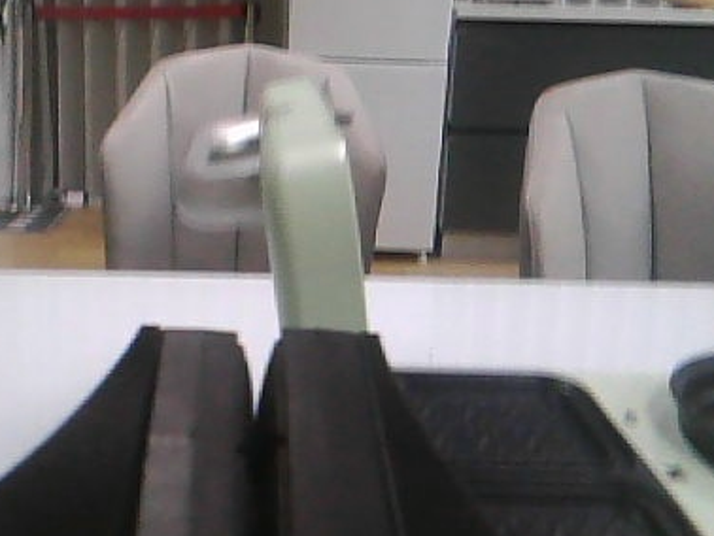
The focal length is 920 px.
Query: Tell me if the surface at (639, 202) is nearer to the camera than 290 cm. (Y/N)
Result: Y
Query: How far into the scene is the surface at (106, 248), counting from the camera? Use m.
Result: 1.547 m.
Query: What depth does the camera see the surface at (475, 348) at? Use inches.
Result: 31.8 in from the camera.
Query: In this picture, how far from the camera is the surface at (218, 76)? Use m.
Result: About 1.605 m from the camera.
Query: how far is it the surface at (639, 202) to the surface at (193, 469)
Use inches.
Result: Around 56.2 in.
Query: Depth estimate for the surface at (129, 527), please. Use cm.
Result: I'd estimate 7.8 cm.
